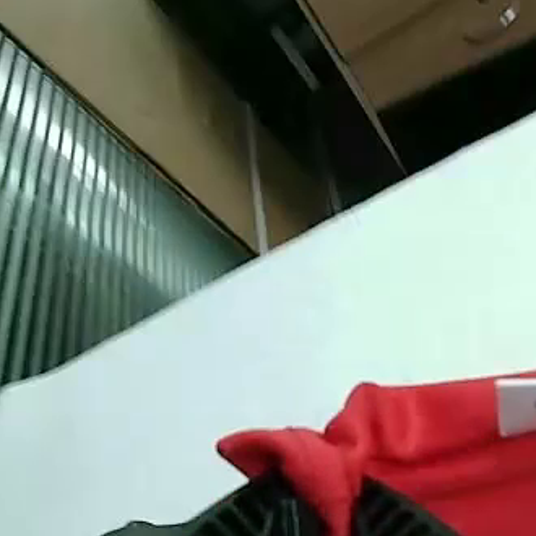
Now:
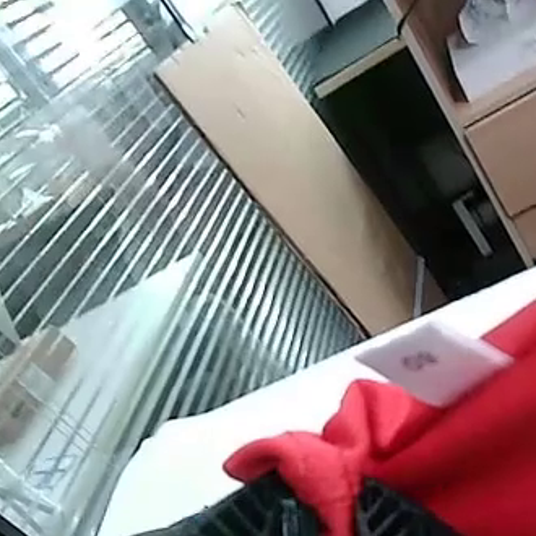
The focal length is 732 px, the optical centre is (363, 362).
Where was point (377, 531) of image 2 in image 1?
on the gripper
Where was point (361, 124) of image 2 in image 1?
out of view
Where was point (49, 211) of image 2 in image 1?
out of view
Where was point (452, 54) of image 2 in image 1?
out of view
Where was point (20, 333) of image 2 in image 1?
out of view
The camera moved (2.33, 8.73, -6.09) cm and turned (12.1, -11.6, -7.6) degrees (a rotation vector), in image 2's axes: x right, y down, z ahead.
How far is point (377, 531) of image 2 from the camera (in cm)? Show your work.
Same point in image 1: it moves with the camera, so can't triangulate
Depth ≈ 10.9 cm
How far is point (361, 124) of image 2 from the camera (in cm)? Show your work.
Same point in image 1: out of view, so can't triangulate
Depth ≈ 221.8 cm
